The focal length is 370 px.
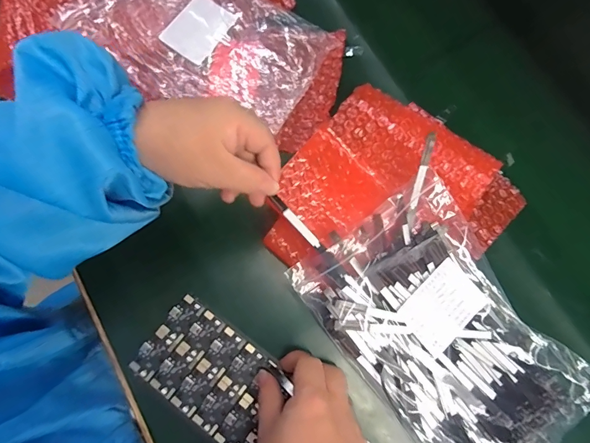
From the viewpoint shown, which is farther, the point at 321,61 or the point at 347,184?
the point at 321,61

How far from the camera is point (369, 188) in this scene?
13.14 inches

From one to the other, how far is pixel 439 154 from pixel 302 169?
0.394ft

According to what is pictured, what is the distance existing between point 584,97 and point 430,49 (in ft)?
1.52

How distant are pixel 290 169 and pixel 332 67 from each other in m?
0.13

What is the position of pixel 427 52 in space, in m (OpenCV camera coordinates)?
(0.419, -0.537, 1.182)

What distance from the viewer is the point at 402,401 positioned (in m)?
0.29

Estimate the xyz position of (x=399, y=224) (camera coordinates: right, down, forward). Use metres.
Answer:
(0.090, 0.003, 0.322)

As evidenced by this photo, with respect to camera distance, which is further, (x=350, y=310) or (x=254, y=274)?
(x=254, y=274)

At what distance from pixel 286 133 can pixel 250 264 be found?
0.19 m

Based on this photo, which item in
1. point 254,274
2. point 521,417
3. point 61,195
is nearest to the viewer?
point 61,195

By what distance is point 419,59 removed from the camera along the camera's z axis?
3.932ft

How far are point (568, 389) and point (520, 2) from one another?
1141 millimetres

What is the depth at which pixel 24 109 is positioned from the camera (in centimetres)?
17.8

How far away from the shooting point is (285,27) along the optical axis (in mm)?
377

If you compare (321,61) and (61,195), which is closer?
(61,195)

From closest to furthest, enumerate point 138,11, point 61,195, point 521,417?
1. point 61,195
2. point 521,417
3. point 138,11

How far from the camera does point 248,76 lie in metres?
0.37

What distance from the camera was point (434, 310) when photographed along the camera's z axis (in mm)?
311

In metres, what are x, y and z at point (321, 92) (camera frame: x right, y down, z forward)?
(0.027, -0.129, 0.374)

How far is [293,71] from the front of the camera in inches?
14.51

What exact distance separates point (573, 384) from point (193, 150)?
347 mm

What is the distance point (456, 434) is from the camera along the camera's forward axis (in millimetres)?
286
